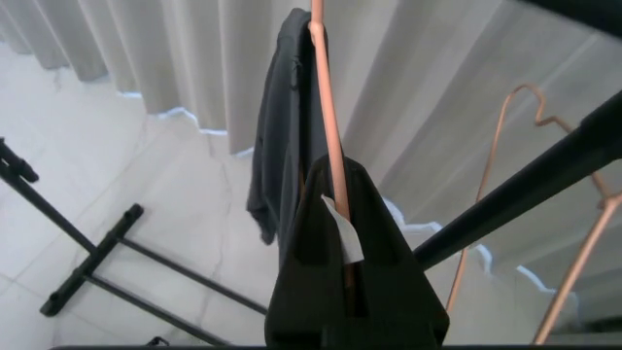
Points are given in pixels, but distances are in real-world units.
The direct distance between point <206, 325> and point <265, 292> works out to 20.8 cm.
In the comparison between point <220, 151> and point <206, 325>, the closer to the camera is point <206, 325>.
Along the camera's viewing axis, point <499, 320> is 117.2 cm out.
distance from point <230, 172> to point <217, 32> is roughly 53.9 cm
From the viewpoint of this photo, point <192, 128> is 136.2 cm away.
